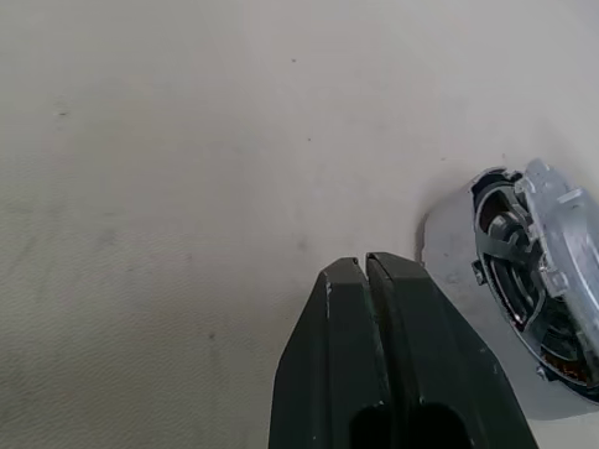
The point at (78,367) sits 3.9 in from the camera.
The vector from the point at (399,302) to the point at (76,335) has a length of 2.7 in.
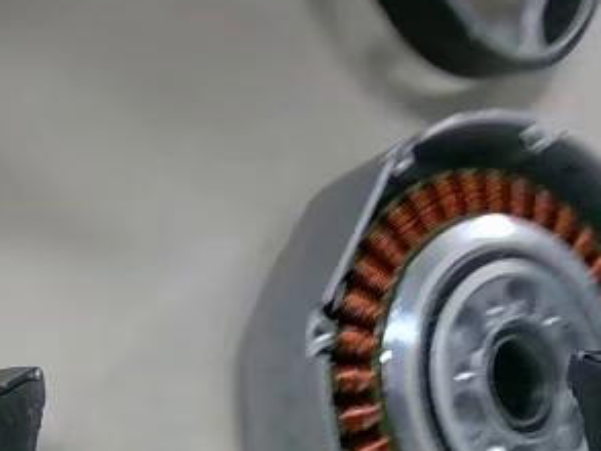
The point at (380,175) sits 5.5 in from the camera.
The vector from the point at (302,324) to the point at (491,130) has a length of 2.2 in.
